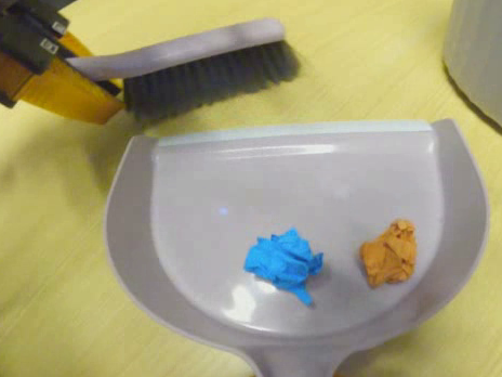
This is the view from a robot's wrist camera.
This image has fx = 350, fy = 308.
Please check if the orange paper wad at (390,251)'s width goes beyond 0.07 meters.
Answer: No.
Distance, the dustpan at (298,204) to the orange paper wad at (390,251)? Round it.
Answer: ~0.06 meters
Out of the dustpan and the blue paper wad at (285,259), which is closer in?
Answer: That would be the blue paper wad.
